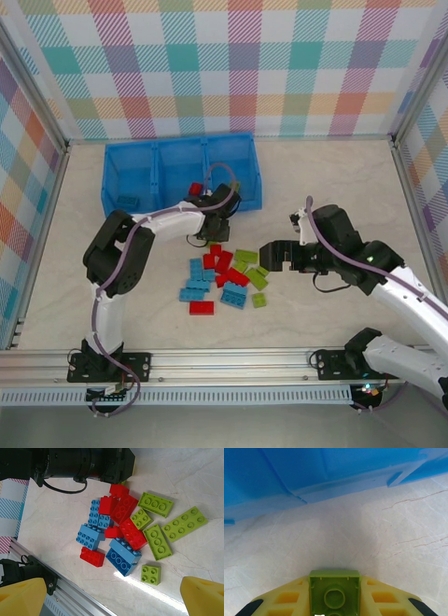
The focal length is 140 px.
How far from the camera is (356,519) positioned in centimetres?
9.4

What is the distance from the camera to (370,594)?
0.068 m

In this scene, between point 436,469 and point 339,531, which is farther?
point 339,531

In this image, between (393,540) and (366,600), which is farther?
(393,540)

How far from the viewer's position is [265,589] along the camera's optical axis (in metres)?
0.100

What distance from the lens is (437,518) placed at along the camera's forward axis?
92 mm

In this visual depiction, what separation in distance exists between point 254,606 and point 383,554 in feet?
0.259

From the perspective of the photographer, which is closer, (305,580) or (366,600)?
(366,600)

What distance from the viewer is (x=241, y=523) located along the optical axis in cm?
9.7

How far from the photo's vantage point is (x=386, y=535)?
0.308ft

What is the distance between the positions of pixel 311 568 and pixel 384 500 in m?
0.069

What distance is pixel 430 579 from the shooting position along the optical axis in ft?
0.311

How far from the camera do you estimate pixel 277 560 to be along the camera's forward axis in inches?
3.85

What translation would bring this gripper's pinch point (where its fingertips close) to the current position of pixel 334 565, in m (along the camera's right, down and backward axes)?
(0.000, -0.012, -0.004)

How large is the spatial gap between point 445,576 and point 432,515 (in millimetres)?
44

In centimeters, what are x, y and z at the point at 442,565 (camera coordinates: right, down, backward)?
(7.5, 2.3, -9.4)

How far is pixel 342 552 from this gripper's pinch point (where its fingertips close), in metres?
0.022

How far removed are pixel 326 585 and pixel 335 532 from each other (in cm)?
3.5

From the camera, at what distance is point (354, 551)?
0.095m

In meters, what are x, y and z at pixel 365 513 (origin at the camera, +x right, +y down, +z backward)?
(0.021, -0.013, -0.093)

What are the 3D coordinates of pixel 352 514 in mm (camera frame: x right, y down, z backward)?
(13, -12, -94)

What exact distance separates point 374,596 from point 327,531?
4.9 centimetres

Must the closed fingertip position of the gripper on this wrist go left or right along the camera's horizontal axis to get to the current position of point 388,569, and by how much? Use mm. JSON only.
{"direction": "right", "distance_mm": 37}

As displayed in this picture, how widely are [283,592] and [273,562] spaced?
0.115ft
